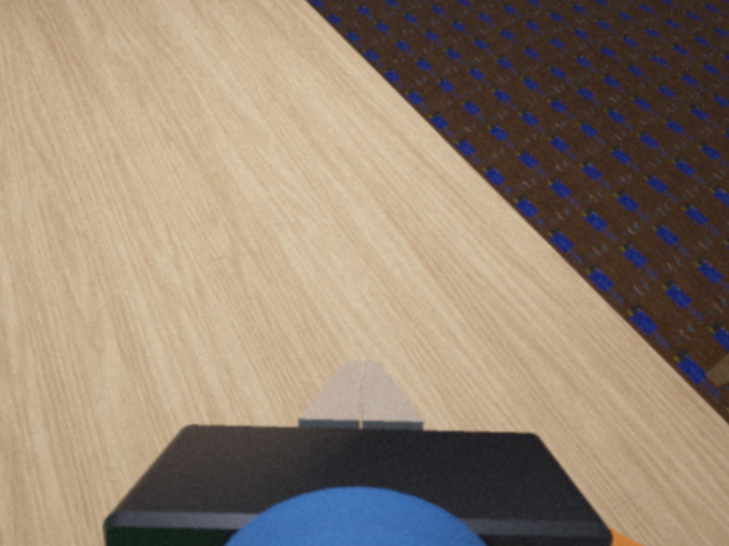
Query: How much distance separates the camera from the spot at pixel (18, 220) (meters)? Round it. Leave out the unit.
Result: 0.34
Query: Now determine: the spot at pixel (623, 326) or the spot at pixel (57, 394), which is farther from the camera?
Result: spot at pixel (623, 326)
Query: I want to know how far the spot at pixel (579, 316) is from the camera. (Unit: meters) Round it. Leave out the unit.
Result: 0.31
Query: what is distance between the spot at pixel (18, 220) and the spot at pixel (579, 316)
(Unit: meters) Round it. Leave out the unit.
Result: 0.48
